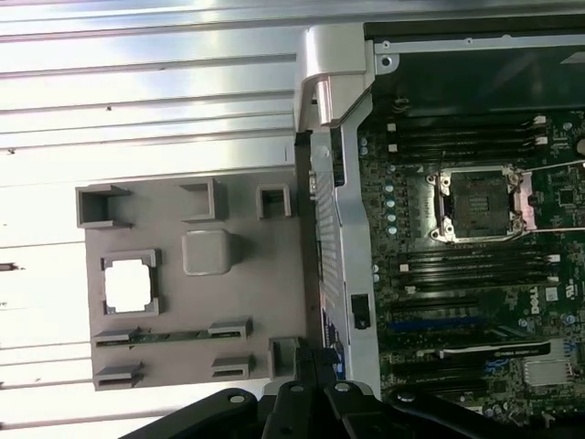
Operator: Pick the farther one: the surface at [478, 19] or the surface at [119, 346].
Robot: the surface at [119, 346]
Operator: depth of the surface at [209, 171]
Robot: about 0.377 meters
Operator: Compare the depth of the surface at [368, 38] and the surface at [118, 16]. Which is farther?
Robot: the surface at [118, 16]
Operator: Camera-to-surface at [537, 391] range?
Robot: about 0.357 meters
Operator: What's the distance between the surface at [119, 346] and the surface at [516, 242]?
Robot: about 0.405 meters
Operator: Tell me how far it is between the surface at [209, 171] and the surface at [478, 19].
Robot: about 0.264 meters
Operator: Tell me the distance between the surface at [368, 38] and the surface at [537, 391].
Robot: about 0.370 meters
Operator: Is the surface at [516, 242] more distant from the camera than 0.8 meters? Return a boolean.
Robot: false
